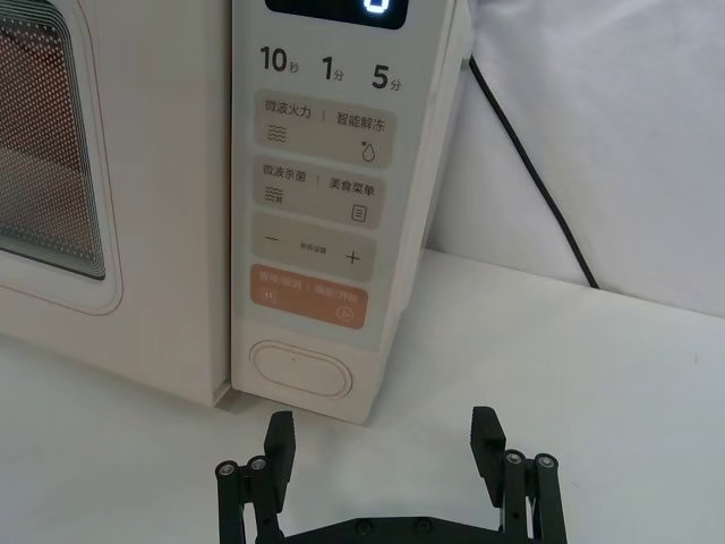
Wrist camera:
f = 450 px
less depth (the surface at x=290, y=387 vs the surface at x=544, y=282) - The surface at x=290, y=387
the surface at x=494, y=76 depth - 0.418 meters
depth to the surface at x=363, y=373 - 0.233 meters
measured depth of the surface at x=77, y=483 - 0.211 meters
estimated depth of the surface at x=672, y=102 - 0.384 meters
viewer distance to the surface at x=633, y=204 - 0.431 meters
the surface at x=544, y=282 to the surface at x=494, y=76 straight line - 0.217 meters
